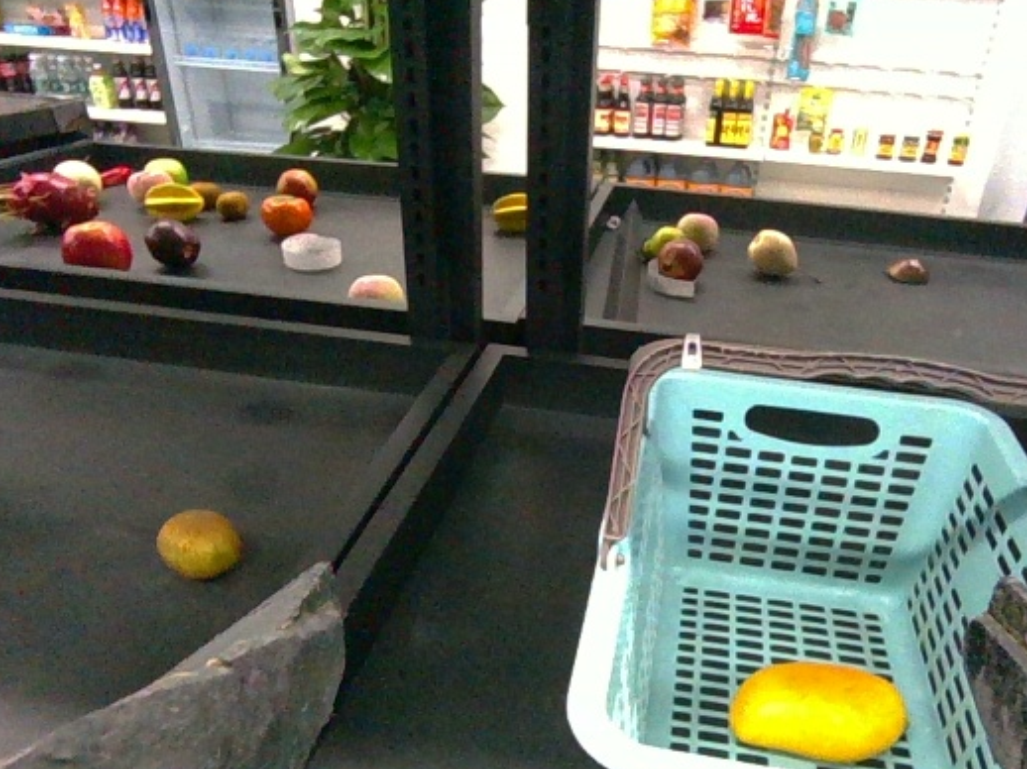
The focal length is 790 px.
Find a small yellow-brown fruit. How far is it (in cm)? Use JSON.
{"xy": [197, 544], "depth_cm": 67.4}
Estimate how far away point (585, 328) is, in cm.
101.9
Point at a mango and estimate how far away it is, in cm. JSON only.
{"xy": [817, 714], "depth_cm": 51.9}
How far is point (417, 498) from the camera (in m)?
0.695
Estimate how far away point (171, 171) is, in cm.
162.1
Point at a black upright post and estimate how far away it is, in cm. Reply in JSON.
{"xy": [437, 143], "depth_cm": 86.7}
